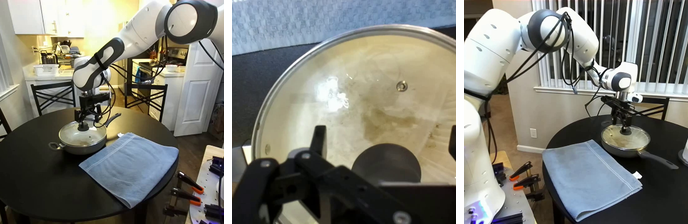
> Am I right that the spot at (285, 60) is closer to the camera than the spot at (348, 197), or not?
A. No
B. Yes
A
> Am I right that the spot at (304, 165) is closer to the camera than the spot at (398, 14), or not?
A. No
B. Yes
B
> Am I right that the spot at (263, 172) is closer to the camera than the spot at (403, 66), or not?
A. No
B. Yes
B
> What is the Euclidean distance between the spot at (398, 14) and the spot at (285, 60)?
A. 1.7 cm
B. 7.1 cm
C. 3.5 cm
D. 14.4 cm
D
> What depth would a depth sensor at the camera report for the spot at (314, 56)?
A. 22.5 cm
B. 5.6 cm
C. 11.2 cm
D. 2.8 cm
A
